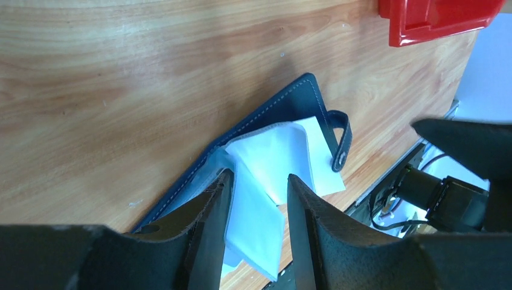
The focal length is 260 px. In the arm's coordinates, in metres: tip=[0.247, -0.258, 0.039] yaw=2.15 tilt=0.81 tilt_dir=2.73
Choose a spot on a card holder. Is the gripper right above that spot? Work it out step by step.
Card holder: pixel (296, 104)
Spot straight below the gripper: (237, 164)
Error right in the image ~ 0.052 m
Error up in the image ~ 0.027 m
Image right, in the arm's axes = (cos(yaw), sin(yaw)) = (cos(2.15), sin(2.15)) = (-0.547, 0.837)
Image up, in the arm's axes = (-sin(yaw), cos(yaw)) = (-0.837, -0.547)
Move = error right * image right + error up * image up = 0.052 * (-0.547, 0.837) + 0.027 * (-0.837, -0.547) = (-0.051, 0.029) m
Goal = tip + move = (0.247, -0.258) + (-0.051, 0.029) = (0.196, -0.229) m
Distance to move = sqrt((-0.051)**2 + 0.029**2) = 0.059 m
Lined up (within 0.02 m)? 0.059 >= 0.02, so no
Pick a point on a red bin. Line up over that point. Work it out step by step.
Red bin: pixel (425, 20)
Spot straight below the gripper: (237, 164)
Error right in the image ~ 0.160 m
Error up in the image ~ 0.080 m
Image right, in the arm's axes = (cos(yaw), sin(yaw)) = (cos(2.15), sin(2.15)) = (-0.547, 0.837)
Image up, in the arm's axes = (-sin(yaw), cos(yaw)) = (-0.837, -0.547)
Move = error right * image right + error up * image up = 0.160 * (-0.547, 0.837) + 0.080 * (-0.837, -0.547) = (-0.154, 0.090) m
Goal = tip + move = (0.247, -0.258) + (-0.154, 0.090) = (0.093, -0.168) m
Distance to move = sqrt((-0.154)**2 + 0.090**2) = 0.178 m
Lined up before moving (within 0.02 m)? 0.178 >= 0.02, so no
